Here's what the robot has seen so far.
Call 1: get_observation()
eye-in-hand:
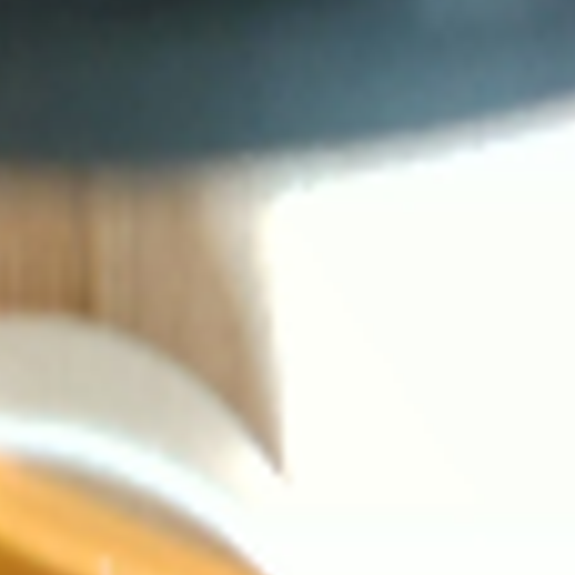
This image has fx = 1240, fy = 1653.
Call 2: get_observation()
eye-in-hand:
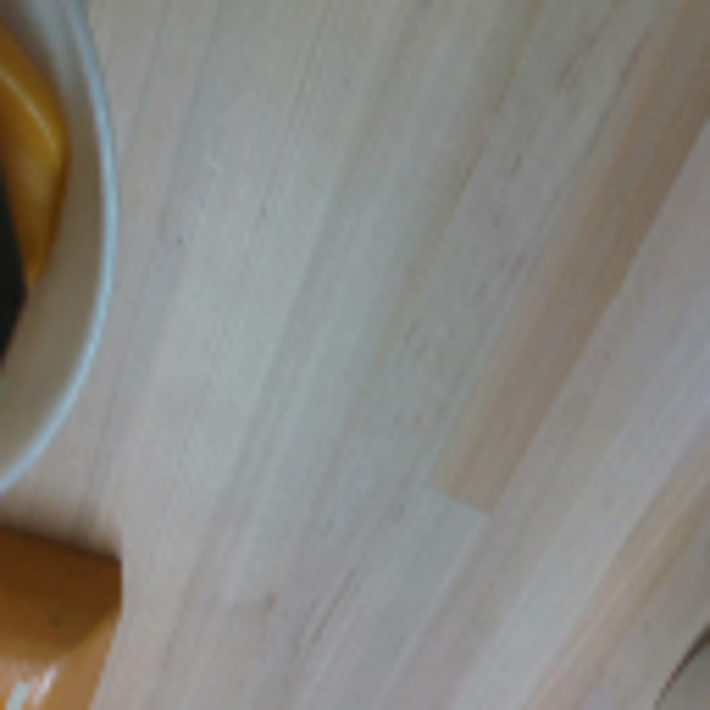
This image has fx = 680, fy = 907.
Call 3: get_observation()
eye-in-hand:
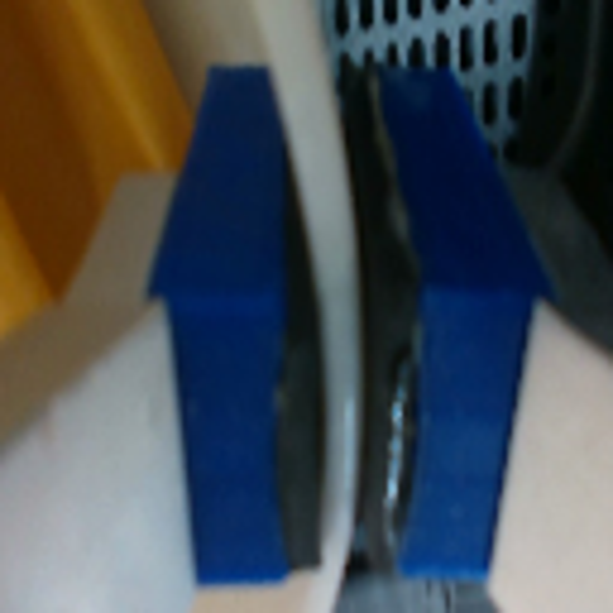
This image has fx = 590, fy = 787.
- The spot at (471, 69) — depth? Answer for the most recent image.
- Somewhere near 24 cm.
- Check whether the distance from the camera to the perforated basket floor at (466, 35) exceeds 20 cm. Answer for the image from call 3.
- yes
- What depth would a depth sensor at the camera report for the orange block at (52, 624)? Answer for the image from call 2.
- Approximately 20 cm.
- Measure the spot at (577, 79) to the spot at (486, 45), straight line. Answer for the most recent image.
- Approximately 4 cm.
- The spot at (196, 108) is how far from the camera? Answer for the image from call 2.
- The spot at (196, 108) sits about 17 cm away.
